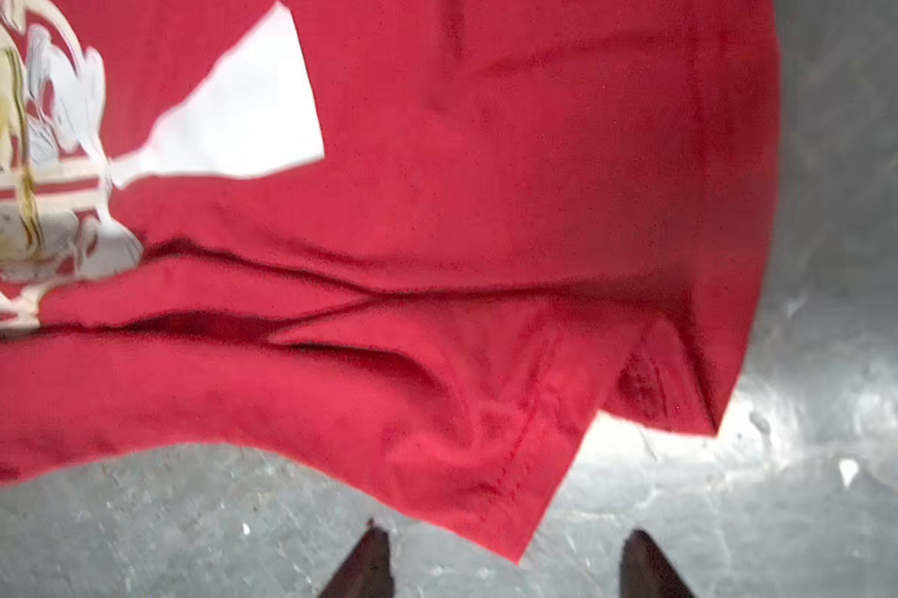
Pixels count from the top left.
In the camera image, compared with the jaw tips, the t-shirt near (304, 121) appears higher.
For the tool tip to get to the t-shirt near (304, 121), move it 7.0 cm left, 5.2 cm up and 11.7 cm forward.
